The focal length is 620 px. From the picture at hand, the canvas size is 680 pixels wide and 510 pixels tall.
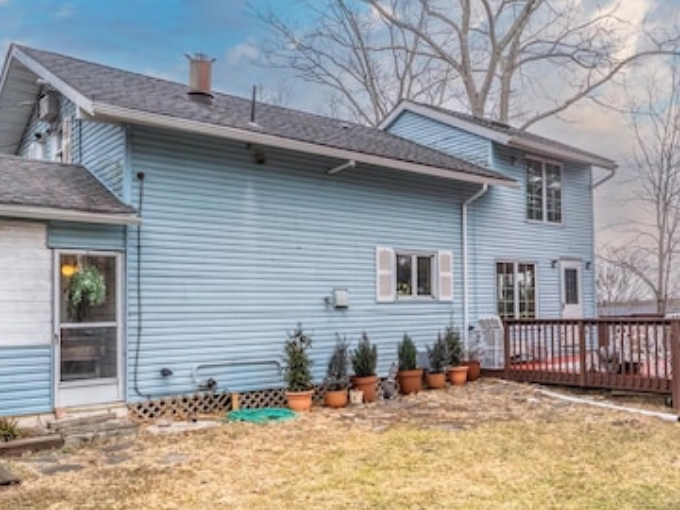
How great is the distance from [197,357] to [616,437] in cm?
541

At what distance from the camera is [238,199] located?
9.08 m

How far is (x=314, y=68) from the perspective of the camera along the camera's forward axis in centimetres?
2237

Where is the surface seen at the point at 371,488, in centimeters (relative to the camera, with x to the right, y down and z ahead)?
(26, 187, 488)

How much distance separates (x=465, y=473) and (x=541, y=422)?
2.52m

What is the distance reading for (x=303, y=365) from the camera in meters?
8.87

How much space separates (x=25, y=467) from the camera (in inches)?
238

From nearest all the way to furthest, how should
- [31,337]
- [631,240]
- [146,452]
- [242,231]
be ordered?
[146,452] → [31,337] → [242,231] → [631,240]

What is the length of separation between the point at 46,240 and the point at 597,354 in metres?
7.63

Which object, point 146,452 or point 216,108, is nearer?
point 146,452

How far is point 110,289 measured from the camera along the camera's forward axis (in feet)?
26.8

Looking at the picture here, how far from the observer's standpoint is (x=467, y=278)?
37.3 ft

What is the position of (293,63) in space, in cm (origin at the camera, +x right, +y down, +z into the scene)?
(-148, -661, 2219)

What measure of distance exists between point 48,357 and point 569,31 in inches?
691

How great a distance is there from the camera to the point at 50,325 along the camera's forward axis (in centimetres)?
776

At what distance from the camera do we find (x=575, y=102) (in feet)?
62.5

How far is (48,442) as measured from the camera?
6.74 metres

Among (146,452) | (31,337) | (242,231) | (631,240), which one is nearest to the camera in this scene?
(146,452)

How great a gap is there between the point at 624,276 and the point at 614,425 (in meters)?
13.2

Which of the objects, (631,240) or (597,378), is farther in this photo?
(631,240)

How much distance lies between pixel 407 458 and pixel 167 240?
4.44m

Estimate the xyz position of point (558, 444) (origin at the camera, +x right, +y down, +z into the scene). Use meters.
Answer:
(2.27, 1.98, 6.07)
